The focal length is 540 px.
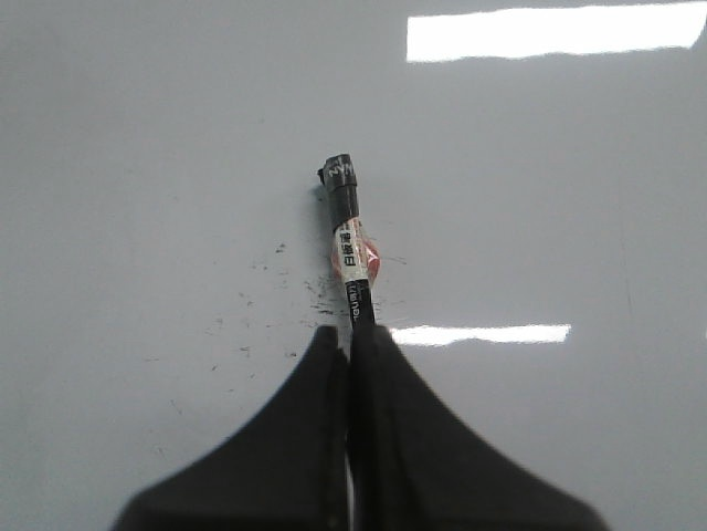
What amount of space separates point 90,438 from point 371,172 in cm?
23.6

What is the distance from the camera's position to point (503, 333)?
33.6 cm

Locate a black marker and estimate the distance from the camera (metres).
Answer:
(348,249), 0.321 metres

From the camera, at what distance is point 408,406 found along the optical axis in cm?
8.6

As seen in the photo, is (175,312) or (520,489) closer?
(520,489)

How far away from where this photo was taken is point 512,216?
35.5cm

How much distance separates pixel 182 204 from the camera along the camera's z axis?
35.5 cm

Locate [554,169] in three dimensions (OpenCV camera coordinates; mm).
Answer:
(133, -48, 364)

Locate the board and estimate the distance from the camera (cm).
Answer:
[166, 132], 36.8 cm

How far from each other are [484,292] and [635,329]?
0.095 m

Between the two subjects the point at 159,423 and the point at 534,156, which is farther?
the point at 534,156

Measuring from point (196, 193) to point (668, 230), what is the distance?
30.9 centimetres

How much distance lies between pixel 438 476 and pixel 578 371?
0.980 feet

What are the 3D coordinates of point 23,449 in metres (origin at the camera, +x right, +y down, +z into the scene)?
(-0.193, 0.122, 0.318)

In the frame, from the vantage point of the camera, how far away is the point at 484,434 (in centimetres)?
32.1

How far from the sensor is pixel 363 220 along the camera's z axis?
0.353 meters

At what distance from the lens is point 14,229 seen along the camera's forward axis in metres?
0.350

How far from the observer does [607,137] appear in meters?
0.370

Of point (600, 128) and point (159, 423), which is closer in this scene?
point (159, 423)
